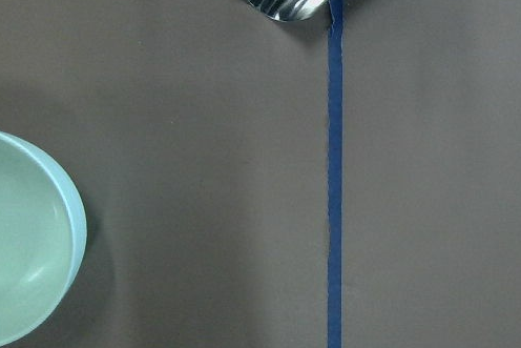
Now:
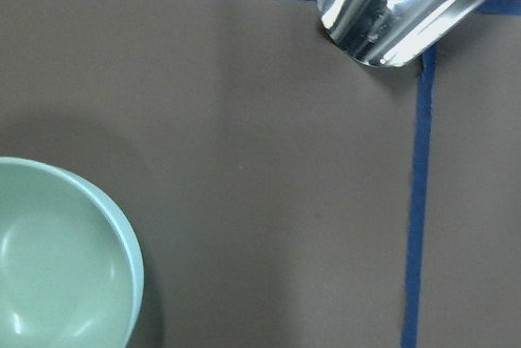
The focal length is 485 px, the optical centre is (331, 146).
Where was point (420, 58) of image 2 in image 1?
[329, 11]
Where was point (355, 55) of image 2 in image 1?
[267, 11]
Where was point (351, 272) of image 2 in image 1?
[279, 212]
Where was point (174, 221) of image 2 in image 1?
[115, 175]
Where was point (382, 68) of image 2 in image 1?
[294, 23]
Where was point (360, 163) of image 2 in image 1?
[281, 112]
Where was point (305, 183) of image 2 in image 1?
[231, 133]
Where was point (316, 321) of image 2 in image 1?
[251, 257]
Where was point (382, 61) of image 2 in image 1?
[292, 12]
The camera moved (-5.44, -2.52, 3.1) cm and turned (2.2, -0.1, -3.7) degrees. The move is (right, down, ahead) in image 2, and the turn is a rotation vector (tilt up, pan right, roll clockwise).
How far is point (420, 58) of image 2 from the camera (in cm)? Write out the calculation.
In image 1: (329, 11)
Lens distortion: small
Corrected for the turn = (329, 11) rotated by (-2.2, 0.1, 3.7) degrees = (338, 31)
Disparity in x = 338 - 420 = -82 px
Pixels from centre = 338 - 331 = 7 px
Depth = (focal length · move right - pixels from centre · move ahead) / disparity = (485 · (-5.44) - 7 · 3.1) / (-82) = (-2638.4 - 21.7) / (-82) = -2660.1 / (-82) = 32.4 cm
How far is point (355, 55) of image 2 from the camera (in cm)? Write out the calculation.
In image 1: (267, 11)
Lens distortion: small
Corrected for the turn = (267, 11) rotated by (-2.2, 0.1, 3.7) degrees = (277, 27)
Disparity in x = 277 - 355 = -78 px
Pixels from centre = 277 - 331 = -54 px
Depth = (focal length · move right - pixels from centre · move ahead) / disparity = (485 · (-5.44) - (-54) · 3.1) / (-78) = (-2638.4 - (-167.4)) / (-78) = -2471 / (-78) = 31.7 cm
